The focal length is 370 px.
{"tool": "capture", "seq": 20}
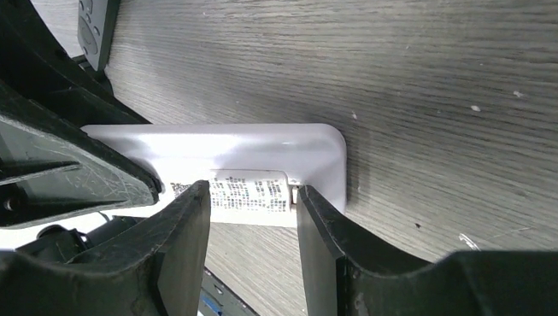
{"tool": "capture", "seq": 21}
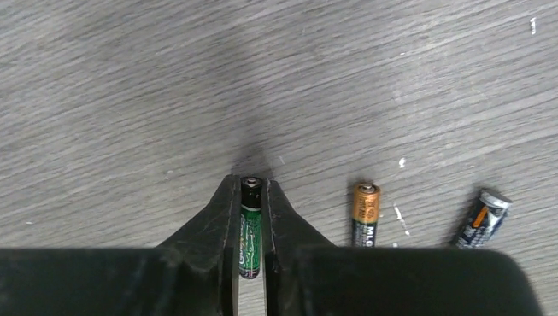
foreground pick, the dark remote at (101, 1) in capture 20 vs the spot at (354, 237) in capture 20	The spot at (354, 237) in capture 20
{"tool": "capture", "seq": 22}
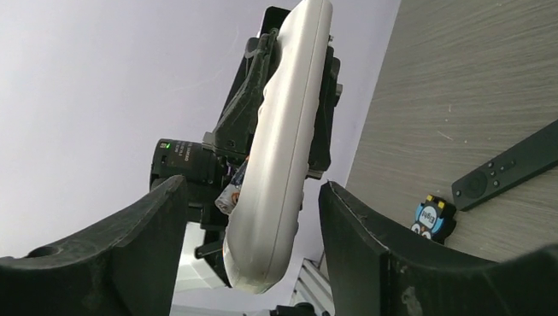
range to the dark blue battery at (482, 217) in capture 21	14.5 cm
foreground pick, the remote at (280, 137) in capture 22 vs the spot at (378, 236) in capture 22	The spot at (378, 236) in capture 22
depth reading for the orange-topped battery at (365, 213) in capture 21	14.5 cm
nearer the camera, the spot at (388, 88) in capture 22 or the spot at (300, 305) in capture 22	The spot at (300, 305) in capture 22
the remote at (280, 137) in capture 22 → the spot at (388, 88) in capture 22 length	63.2 cm
